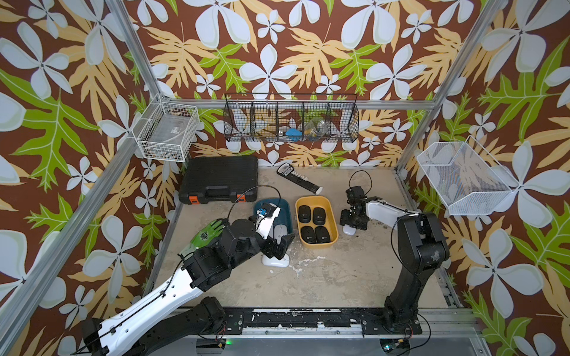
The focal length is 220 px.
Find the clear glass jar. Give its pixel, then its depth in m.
(314, 126), 1.004 m
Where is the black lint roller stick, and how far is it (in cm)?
(285, 169), 120.9 cm
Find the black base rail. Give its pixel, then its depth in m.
(364, 320), 0.754 m
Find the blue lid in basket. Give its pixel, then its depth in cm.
(294, 134), 95.6 cm
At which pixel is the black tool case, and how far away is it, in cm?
(205, 178), 108.0 cm
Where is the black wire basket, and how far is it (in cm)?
(252, 117), 97.8 cm
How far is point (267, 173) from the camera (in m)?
1.214
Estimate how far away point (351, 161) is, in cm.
123.4
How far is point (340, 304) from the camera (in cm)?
79.9
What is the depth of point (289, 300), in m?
0.809
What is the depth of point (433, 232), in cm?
52.9
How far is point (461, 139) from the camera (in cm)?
83.3
